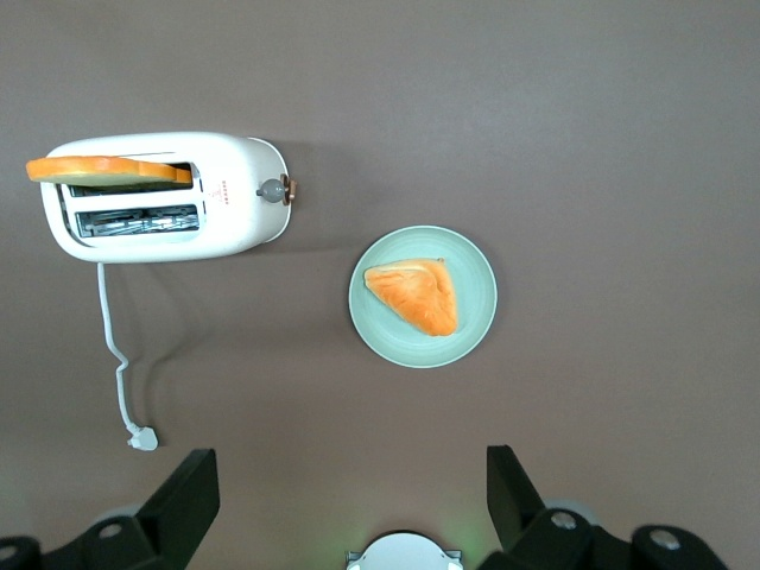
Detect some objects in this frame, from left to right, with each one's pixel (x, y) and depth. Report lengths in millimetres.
- bread slice: [101, 171]; 386 mm
- white toaster: [239, 195]; 456 mm
- light green plate: [384, 333]; 648 mm
- bread slice: [422, 292]; 601 mm

